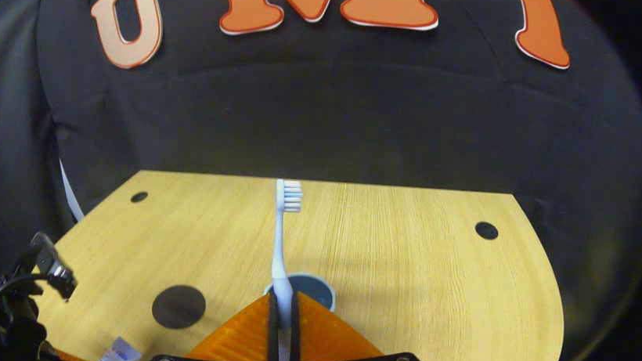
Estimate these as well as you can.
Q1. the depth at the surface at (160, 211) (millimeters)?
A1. ~521 mm

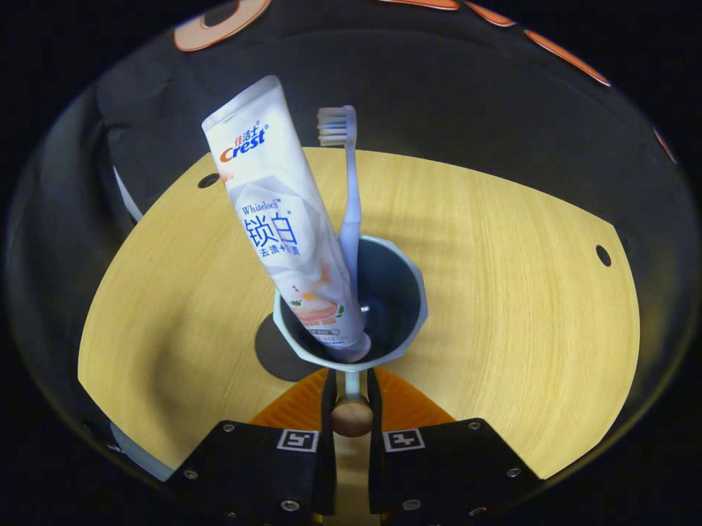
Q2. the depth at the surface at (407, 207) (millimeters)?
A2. ~273 mm

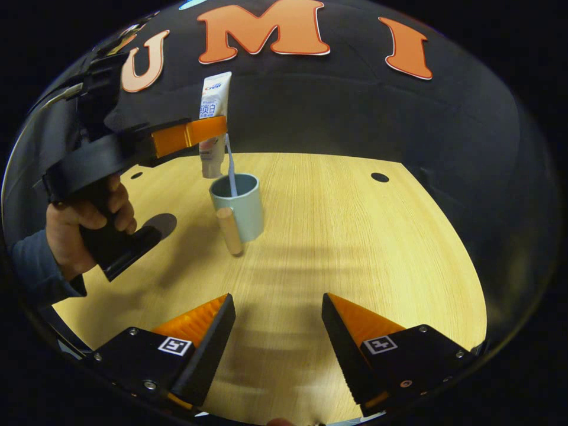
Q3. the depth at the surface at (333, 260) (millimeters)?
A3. ~284 mm

